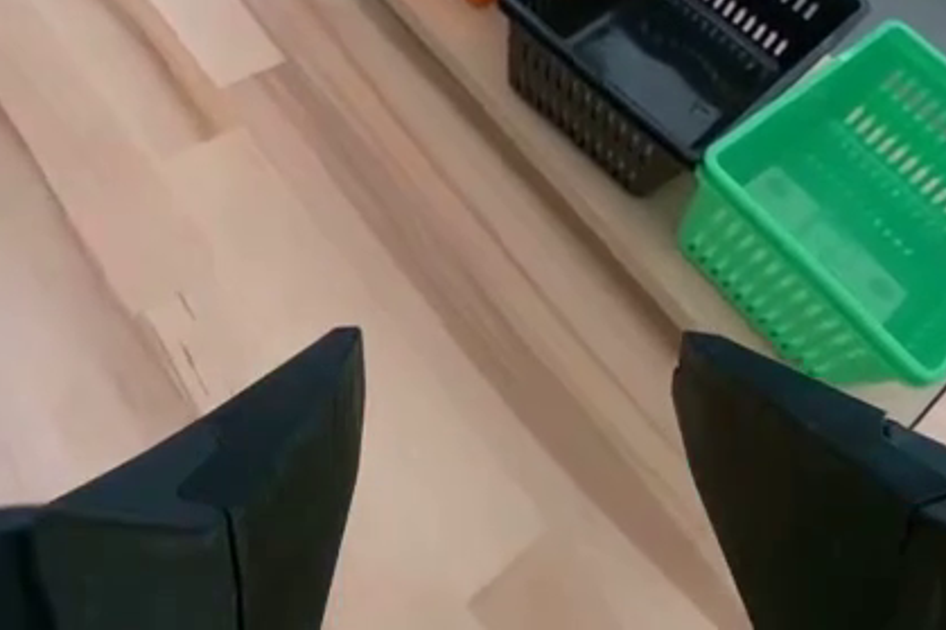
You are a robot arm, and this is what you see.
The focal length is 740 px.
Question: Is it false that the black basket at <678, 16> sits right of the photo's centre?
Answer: No.

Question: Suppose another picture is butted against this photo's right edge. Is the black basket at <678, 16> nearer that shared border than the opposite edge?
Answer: Yes.

